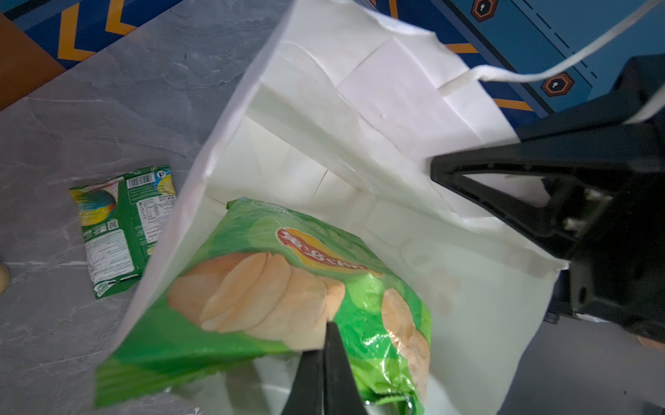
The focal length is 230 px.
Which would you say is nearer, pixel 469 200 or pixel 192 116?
pixel 469 200

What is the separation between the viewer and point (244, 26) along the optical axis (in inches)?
17.99

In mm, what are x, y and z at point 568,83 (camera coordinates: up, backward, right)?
(205, -427, 450)

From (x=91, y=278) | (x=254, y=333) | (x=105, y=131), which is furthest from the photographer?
(x=105, y=131)

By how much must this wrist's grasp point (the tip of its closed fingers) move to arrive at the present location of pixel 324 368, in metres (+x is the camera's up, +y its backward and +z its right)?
(0.005, 0.025, 0.001)

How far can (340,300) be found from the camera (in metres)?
0.100

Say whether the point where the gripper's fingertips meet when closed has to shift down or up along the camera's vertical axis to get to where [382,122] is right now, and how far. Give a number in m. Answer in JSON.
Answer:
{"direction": "up", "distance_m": 0.094}

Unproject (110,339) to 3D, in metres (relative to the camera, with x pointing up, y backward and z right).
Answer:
(-0.181, -0.329, -0.302)

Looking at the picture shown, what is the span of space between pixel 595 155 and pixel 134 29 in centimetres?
63.4

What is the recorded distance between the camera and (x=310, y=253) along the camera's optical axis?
0.122 meters

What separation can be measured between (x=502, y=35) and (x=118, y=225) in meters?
0.728

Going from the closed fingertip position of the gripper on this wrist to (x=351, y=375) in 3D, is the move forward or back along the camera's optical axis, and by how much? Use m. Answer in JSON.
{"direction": "back", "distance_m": 0.028}

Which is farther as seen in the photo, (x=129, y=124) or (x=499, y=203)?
(x=129, y=124)

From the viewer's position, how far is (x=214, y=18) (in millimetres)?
448

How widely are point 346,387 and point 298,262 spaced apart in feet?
0.179

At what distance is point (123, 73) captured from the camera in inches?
15.63

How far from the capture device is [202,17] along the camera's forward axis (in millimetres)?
443

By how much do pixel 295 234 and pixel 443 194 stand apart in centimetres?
10.6

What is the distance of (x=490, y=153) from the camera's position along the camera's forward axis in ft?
0.386

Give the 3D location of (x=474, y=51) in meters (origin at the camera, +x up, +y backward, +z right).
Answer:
(0.307, -0.501, 0.324)

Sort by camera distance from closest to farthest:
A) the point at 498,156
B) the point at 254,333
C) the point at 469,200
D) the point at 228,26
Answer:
the point at 254,333 → the point at 498,156 → the point at 469,200 → the point at 228,26

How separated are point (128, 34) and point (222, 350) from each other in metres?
0.564

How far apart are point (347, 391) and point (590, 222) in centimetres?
12.5

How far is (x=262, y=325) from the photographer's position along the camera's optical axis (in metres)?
0.081

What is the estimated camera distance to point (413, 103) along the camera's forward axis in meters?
0.113

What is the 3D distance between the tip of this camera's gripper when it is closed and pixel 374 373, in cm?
2.7

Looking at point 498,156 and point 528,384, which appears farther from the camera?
point 528,384
